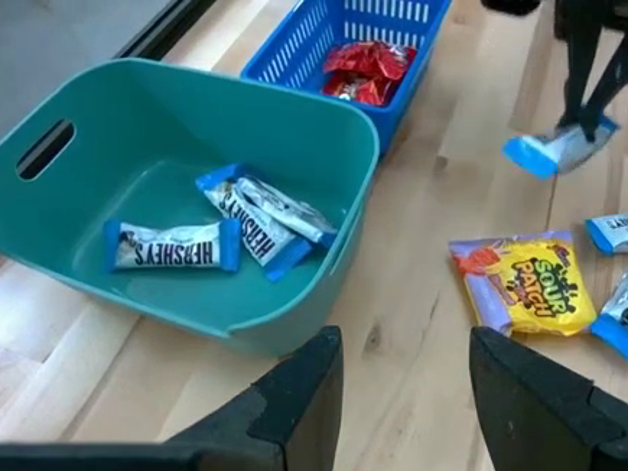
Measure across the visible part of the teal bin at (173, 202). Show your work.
Real span ≈ 15.2 cm
Opposite edges: (124, 303), (211, 72)
Span in pixels = √((211 − 124)² + (303 − 72)²) = 247 px
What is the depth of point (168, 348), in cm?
27.5
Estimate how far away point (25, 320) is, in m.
0.29
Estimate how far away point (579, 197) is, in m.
0.32
